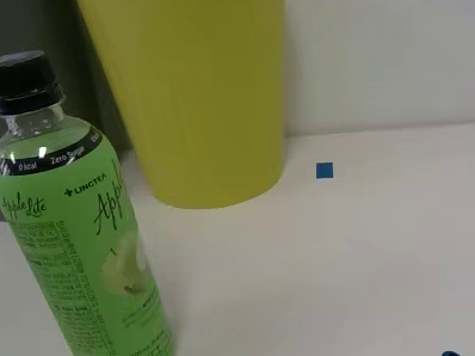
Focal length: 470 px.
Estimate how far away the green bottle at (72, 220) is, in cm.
23.7
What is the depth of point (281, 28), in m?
0.438
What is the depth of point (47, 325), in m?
0.365
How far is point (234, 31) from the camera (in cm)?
38.9
